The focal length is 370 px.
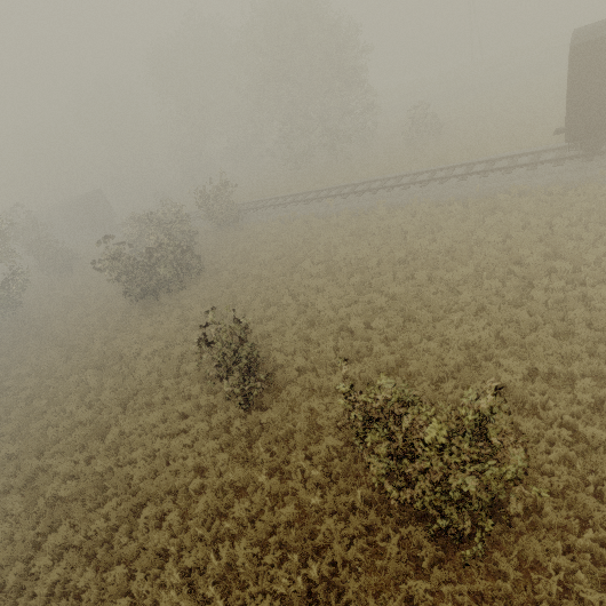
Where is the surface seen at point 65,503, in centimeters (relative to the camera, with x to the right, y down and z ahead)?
(-791, 669, 1142)

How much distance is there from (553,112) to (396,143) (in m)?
11.5

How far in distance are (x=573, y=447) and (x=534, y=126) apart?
22935mm

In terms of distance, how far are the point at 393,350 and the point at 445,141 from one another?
22.4 m

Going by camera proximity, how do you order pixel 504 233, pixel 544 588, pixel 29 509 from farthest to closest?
pixel 504 233
pixel 29 509
pixel 544 588

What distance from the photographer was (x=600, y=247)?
1316 cm

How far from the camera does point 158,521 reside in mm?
9701

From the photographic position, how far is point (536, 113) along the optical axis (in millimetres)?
26768

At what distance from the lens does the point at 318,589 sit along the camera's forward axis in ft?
23.6

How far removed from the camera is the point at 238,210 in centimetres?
2980

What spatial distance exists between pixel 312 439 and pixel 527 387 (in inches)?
226

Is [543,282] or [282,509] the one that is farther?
[543,282]

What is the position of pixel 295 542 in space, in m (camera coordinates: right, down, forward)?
(-0.19, 5.44, 8.06)

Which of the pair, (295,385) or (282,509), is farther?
(295,385)

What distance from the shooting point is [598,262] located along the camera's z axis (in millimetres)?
12903

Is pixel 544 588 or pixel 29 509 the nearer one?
pixel 544 588

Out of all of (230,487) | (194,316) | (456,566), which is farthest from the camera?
(194,316)
